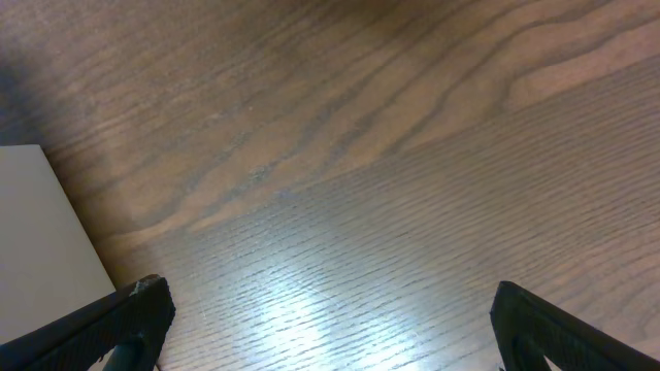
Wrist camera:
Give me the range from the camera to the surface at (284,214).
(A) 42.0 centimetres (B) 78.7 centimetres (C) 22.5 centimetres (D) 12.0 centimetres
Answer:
(C) 22.5 centimetres
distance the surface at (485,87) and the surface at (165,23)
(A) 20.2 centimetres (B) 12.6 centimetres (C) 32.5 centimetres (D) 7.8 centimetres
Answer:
(A) 20.2 centimetres
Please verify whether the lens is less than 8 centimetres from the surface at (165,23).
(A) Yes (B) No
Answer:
(B) No
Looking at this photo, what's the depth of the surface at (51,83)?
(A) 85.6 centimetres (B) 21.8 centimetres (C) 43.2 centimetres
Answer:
(B) 21.8 centimetres
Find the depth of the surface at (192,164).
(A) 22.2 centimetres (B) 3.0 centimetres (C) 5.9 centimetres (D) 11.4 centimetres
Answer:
(A) 22.2 centimetres
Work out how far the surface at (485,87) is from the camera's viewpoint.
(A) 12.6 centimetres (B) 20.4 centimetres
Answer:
(B) 20.4 centimetres
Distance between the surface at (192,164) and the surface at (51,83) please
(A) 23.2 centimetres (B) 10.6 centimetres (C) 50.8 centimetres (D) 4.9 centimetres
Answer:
(B) 10.6 centimetres
